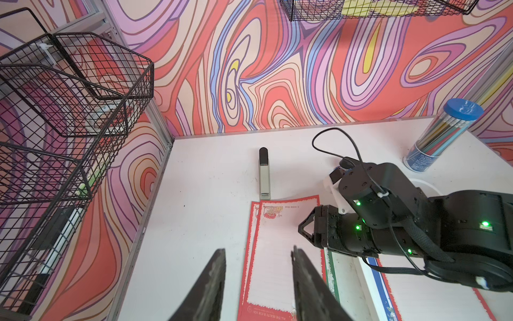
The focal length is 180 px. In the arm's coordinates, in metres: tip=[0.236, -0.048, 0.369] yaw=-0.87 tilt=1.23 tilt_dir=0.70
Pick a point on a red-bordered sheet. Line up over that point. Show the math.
Red-bordered sheet: at (268, 302)
Spot straight below the gripper: (260, 318)
Gap right in the picture ≈ 0.016 m
Gap up in the picture ≈ 0.023 m
Picture right, in the arm's axes = (cos(yaw), sin(yaw)) = (cos(-0.87), sin(-0.87)) = (0.645, -0.764)
Picture up, in the arm's axes = (-sin(yaw), cos(yaw)) = (0.764, 0.645)
Move = gap right * picture right + gap up * picture up = 0.016 * (0.645, -0.764) + 0.023 * (0.764, 0.645) = (0.028, 0.003) m
Target = tip + move = (0.236, -0.048) + (0.028, 0.003) = (0.264, -0.045) m
Length of the move = sqrt(0.028^2 + 0.003^2) = 0.028 m
Lined up before moving (within 0.02 m)? 0.028 >= 0.02, so no
